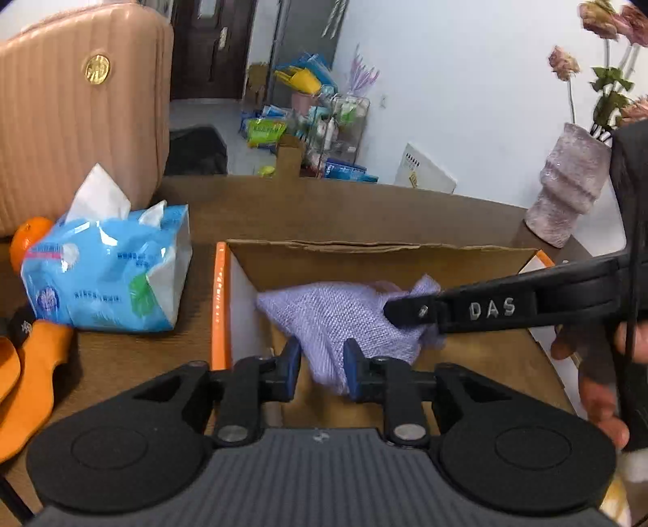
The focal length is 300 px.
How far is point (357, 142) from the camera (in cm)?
187.5
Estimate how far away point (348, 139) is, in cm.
186.4
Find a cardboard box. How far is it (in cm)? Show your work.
Pixel: (291, 148)
Endpoints: (276, 156), (302, 160)
Size in the image = √((302 - 276)² + (160 - 156)²) = 26 px
Physical size ≈ 17.1 cm
Distance = focal length · physical size / size in the image = 300 · 17.1 / 26 = 197.3 cm
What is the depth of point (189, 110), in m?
3.195
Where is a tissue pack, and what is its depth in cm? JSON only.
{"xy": [111, 275], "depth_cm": 17.0}
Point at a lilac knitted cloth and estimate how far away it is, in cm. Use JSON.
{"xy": [325, 313], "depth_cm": 17.4}
